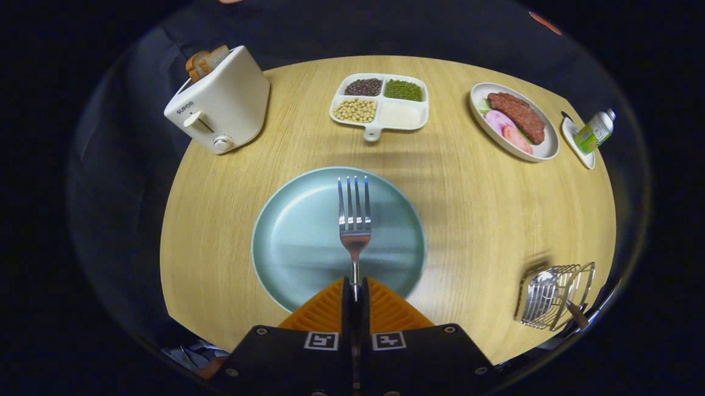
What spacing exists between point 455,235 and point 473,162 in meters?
0.13

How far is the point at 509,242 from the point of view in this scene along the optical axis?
0.21 metres

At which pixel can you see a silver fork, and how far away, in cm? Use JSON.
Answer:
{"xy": [355, 237], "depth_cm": 15.6}

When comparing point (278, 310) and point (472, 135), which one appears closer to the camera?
point (278, 310)

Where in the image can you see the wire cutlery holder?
[555,295]

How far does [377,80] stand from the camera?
327mm

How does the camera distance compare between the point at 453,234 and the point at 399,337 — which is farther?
the point at 453,234

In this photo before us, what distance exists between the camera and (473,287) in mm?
202

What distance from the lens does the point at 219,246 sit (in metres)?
0.27

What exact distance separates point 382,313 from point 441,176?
0.23 m

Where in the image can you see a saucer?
[590,160]

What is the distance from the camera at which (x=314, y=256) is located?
241 mm

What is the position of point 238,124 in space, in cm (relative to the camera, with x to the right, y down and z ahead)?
(-19.4, -14.2, 27.9)

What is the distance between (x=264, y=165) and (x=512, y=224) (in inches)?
15.91

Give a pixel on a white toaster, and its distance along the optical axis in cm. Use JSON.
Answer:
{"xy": [220, 102], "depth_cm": 21.6}

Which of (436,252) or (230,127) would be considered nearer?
(436,252)

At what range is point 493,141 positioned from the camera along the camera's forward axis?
261mm

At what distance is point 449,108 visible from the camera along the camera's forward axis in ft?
0.97

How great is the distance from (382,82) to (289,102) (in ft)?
0.64

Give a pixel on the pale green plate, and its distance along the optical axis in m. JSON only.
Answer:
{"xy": [290, 240], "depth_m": 0.249}

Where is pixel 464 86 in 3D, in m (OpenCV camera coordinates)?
(0.239, -0.275, 0.316)

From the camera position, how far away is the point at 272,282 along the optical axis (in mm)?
220
